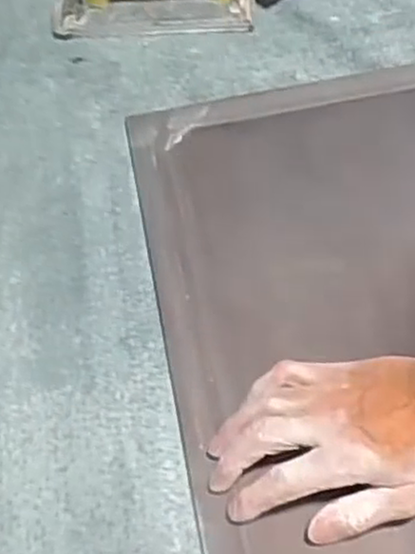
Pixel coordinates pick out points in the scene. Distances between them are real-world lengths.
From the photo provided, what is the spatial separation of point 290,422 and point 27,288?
24.1 cm

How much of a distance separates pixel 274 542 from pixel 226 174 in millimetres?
298

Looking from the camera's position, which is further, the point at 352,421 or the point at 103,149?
the point at 103,149

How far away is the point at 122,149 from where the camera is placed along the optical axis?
0.651 meters

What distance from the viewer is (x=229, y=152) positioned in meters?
0.634

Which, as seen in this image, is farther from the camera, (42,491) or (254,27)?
(254,27)

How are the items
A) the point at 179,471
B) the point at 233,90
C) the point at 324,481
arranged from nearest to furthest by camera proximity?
1. the point at 324,481
2. the point at 179,471
3. the point at 233,90

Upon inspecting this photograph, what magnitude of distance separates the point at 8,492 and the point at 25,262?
0.599 ft

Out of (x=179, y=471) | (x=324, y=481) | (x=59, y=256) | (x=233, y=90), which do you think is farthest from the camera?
(x=233, y=90)

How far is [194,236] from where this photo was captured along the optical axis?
59.8 centimetres

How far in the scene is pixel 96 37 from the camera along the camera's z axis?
724mm

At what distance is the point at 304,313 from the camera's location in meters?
0.563

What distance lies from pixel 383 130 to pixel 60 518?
40.5 centimetres

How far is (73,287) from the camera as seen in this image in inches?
23.20

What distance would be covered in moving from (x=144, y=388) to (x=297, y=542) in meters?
0.154

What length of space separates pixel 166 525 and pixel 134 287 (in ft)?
0.601

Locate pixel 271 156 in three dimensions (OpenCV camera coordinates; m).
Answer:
(0.054, -0.103, 0.635)

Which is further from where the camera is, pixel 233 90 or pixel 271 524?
pixel 233 90

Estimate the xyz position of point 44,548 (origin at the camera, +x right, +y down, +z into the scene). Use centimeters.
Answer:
(-10.8, 18.0, 49.5)

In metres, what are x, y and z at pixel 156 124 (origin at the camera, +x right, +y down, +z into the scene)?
(-0.045, -0.134, 0.654)

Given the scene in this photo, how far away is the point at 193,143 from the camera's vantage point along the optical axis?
2.110 ft

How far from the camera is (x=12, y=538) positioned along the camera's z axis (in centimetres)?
50.1

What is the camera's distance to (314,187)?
0.624 m
